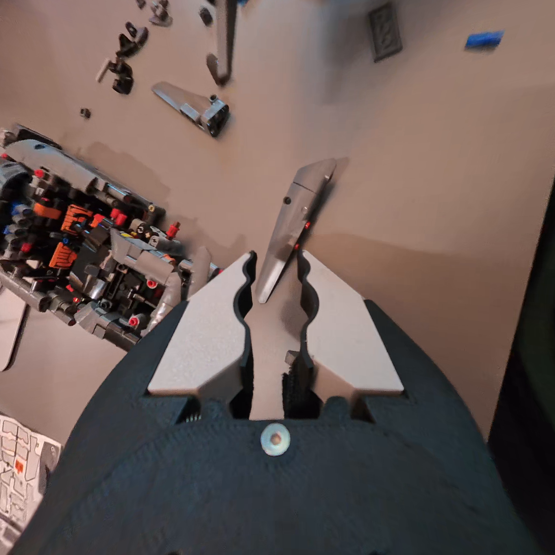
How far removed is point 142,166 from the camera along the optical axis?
8.36 inches

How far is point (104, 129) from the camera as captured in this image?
0.227m

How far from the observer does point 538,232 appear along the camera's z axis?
12.5 cm

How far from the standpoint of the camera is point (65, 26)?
0.245m

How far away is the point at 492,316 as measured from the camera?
5.18 inches

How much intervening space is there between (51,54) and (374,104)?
1.142ft

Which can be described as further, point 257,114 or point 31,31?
point 31,31

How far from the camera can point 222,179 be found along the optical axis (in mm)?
187

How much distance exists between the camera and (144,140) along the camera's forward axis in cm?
21.2

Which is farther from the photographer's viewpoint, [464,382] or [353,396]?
[464,382]

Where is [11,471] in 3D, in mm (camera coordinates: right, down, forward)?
(-309, 225, 270)

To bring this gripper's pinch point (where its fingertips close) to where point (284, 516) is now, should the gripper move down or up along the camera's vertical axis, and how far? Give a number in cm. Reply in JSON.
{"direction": "down", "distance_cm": 5.6}

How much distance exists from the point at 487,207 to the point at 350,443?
153 millimetres

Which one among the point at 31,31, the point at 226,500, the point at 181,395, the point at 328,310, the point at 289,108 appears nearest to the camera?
the point at 226,500

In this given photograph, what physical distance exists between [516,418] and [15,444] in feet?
1.542

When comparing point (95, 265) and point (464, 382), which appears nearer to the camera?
point (464, 382)

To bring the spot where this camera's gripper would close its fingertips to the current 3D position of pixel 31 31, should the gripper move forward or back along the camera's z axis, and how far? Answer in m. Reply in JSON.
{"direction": "forward", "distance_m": 0.112}

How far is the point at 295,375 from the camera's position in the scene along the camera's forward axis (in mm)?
161

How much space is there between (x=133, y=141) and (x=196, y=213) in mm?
101

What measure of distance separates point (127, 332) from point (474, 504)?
0.183m

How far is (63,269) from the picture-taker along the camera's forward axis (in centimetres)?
20.4

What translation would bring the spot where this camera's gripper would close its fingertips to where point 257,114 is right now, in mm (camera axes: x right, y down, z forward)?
(-15, -109, 26)

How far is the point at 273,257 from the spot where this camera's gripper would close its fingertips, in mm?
16

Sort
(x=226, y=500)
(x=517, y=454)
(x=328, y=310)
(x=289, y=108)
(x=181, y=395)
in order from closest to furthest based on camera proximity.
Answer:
(x=226, y=500), (x=181, y=395), (x=328, y=310), (x=517, y=454), (x=289, y=108)

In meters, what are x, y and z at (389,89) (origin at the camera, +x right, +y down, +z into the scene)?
(0.072, -0.120, 0.149)

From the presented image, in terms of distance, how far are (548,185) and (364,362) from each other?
15.0 cm

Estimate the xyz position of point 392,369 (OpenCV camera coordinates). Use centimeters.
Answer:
(3.3, 2.7, 6.8)
